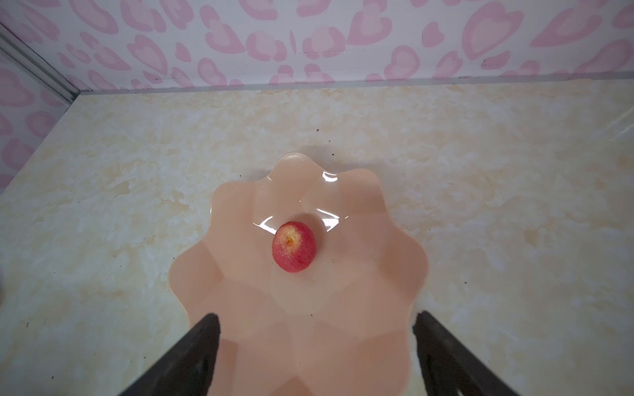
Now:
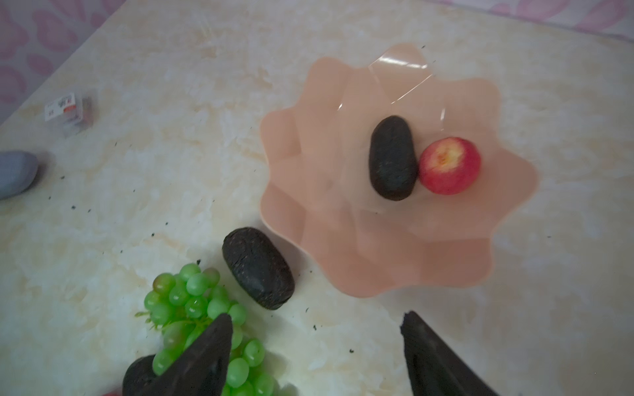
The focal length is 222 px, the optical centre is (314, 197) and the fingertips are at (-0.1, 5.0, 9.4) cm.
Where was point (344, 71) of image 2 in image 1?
[246, 187]
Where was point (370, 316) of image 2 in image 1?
out of view
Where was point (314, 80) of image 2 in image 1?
[219, 208]
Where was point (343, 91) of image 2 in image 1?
[251, 205]
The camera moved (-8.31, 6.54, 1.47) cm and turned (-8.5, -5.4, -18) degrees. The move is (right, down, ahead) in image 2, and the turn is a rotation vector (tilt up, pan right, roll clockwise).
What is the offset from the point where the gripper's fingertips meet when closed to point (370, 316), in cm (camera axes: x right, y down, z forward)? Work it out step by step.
Same point in image 1: out of view, so can't triangulate
Depth by eye ≈ 22.4 cm
Right of the camera ≈ 5.6 cm
Down from the camera ≈ 11.2 cm
From the fingertips = (right, down, depth) - fingertips = (5.6, 11.2, 22.4) - (-0.1, 5.0, 9.4) = (5.7, 6.2, 13.0) cm
Is that point where the fingertips would close? no
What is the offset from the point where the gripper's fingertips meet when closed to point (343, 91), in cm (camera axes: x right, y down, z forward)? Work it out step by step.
Same point in image 1: (251, 205)
Lens distortion: small
Without the rotation = (251, 205) rotated by (8.5, 5.4, 18) degrees = (278, 156)
Disparity in x = 278 - 343 = -65 px
Pixels from centre = 278 - 314 = -36 px
Depth = (focal length * move right - pixels from centre * move ahead) / disparity = (222 * (-8.31) - (-36) * 1.47) / (-65) = (-1844.82 - (-52.92)) / (-65) = -1791.9 / (-65) = 27.6 cm
Right of the camera ≈ 3.5 cm
Down from the camera ≈ -12.3 cm
From the fingertips = (right, down, depth) - fingertips = (3.5, -12.3, 27.6) - (-0.1, 5.0, 9.4) = (3.6, -17.3, 18.2) cm
Is that point where the fingertips would close? no
